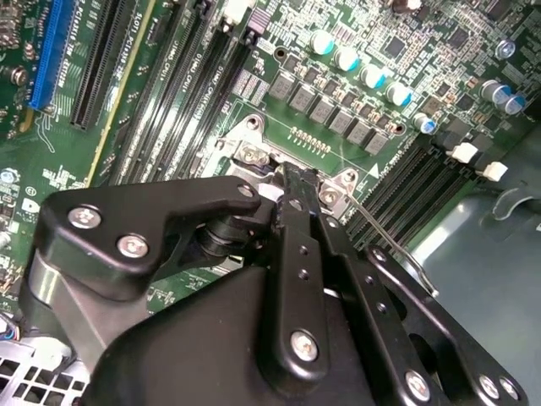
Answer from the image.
(1) At what distance from the camera does the spot at (239, 300) appear? Measure in centimetres.
Solution: 7.5
(2) So which is further, the spot at (131, 68) or the spot at (301, 332)?
Solution: spot at (131, 68)
(3) Measure the spot at (196, 76) to the spot at (131, 68), straight line. Measure in centimetres.
Solution: 3.4
(4) Is the distance from the camera to the spot at (89, 65) smaller than the distance from the camera to the spot at (139, 151)?
Solution: yep
(5) Report the depth value at the spot at (257, 203). Measure in centimetres.
Solution: 11.4
